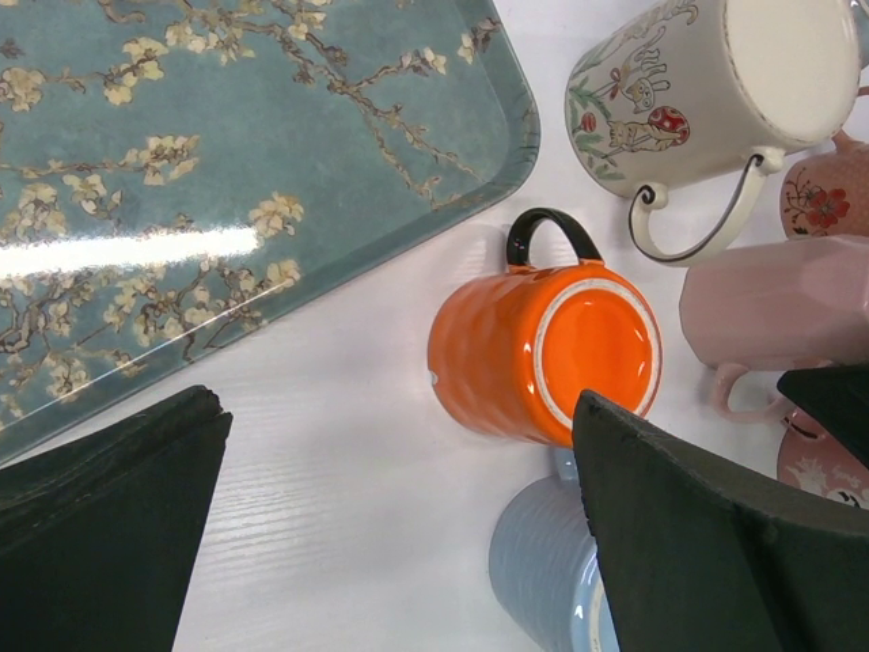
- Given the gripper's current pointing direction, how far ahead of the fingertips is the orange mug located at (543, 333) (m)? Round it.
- 0.07 m
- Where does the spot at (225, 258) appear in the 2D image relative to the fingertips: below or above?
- above
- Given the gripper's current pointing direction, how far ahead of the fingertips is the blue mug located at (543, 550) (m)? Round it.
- 0.02 m
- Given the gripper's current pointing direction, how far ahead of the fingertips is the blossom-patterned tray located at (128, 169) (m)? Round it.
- 0.13 m
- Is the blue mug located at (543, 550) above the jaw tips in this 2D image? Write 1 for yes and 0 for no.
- 0
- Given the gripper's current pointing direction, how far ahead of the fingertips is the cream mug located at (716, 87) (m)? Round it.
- 0.18 m
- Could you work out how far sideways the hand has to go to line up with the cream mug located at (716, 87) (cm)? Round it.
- 14 cm to the right
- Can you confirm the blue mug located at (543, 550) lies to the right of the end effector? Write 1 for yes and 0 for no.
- 1
